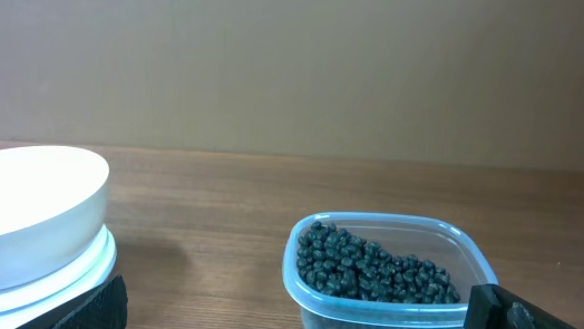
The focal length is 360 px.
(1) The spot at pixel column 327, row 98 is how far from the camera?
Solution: Approximately 23.4 in.
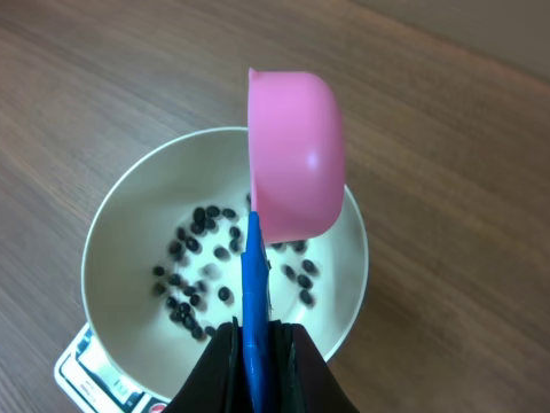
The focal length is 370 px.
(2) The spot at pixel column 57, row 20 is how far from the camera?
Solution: Approximately 18.2 in.
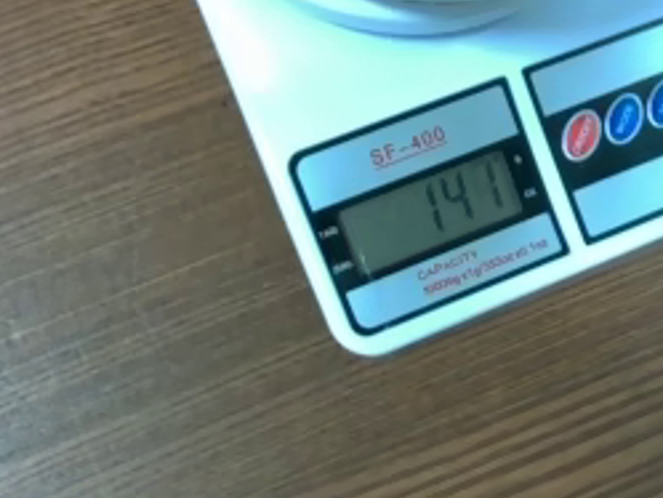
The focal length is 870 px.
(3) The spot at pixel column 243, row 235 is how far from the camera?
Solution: Approximately 10.6 in.
